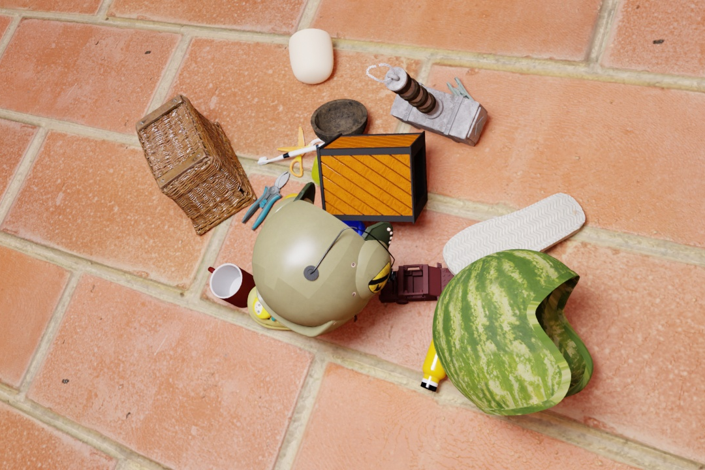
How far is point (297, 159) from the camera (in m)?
1.317
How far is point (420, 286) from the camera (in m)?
1.073
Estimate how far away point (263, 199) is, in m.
1.295
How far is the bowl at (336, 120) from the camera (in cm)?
127.8
